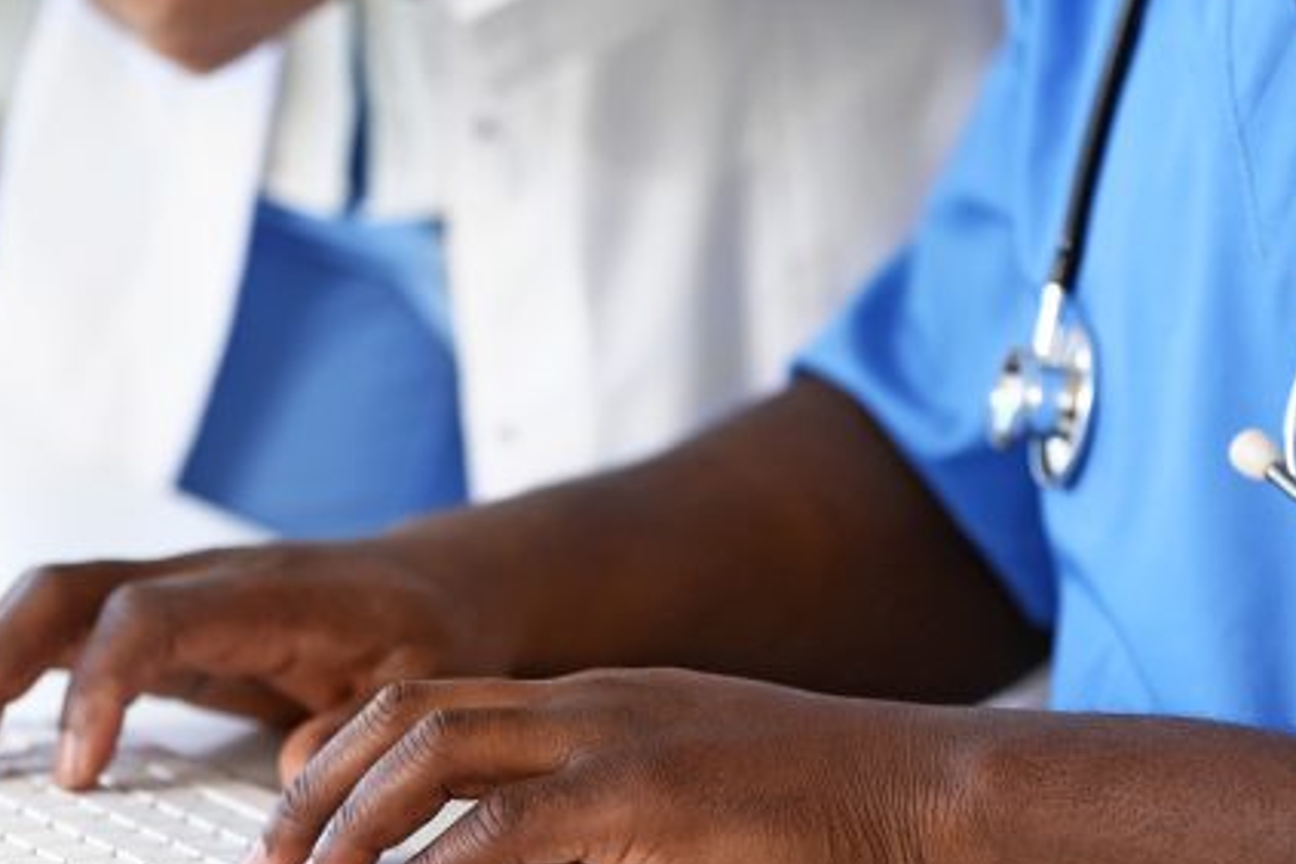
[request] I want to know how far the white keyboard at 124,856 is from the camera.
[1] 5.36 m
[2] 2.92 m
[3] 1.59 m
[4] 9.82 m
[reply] 3
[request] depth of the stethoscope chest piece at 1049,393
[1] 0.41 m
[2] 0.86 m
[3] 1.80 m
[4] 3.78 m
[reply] 3
